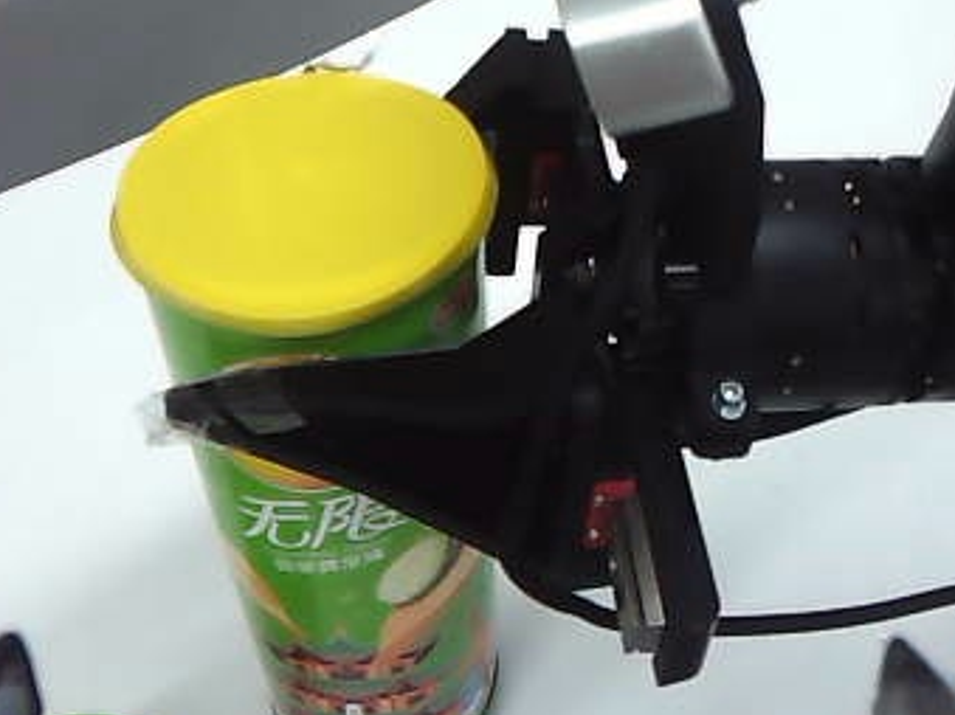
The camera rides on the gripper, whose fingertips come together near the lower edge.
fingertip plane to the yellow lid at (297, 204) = 14.2 cm.
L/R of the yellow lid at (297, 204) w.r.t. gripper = Left.
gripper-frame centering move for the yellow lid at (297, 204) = 4.4 cm to the left and 4.2 cm down.
